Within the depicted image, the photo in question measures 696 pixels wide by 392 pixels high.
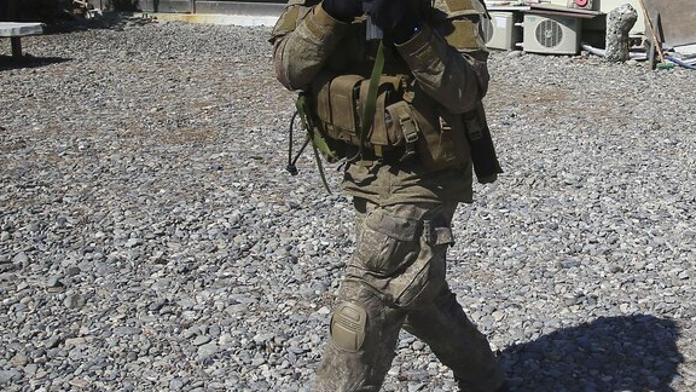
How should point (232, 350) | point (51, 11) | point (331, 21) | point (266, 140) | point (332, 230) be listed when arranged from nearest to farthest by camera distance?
point (331, 21)
point (232, 350)
point (332, 230)
point (266, 140)
point (51, 11)

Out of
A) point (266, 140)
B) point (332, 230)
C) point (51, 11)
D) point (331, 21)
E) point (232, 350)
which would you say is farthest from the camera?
point (51, 11)

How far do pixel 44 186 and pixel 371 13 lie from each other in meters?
4.44

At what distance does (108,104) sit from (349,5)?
6.97 m

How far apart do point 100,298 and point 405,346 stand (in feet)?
4.78

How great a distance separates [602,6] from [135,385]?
9.78 meters

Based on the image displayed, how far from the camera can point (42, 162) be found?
7390mm

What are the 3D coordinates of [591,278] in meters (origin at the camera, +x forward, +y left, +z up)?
(4.83, -1.12, -0.38)

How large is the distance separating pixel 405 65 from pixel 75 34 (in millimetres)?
12324

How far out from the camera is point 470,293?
4.73 meters

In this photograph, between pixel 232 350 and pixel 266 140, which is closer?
pixel 232 350

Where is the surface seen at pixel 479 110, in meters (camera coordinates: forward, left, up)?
(3.12, -0.39, 0.25)

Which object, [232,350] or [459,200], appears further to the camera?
[232,350]

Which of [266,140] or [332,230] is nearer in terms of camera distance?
[332,230]

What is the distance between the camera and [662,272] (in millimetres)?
4895

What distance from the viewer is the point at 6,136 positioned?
27.1ft

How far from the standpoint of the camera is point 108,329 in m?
4.48

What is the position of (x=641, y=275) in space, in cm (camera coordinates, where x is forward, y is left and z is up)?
(487, -137, -37)

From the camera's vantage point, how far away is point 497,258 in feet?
17.0

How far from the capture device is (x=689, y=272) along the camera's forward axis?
490 cm

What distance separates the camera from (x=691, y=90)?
32.9 ft

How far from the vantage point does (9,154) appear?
7.65m

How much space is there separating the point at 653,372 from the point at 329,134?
5.28 feet
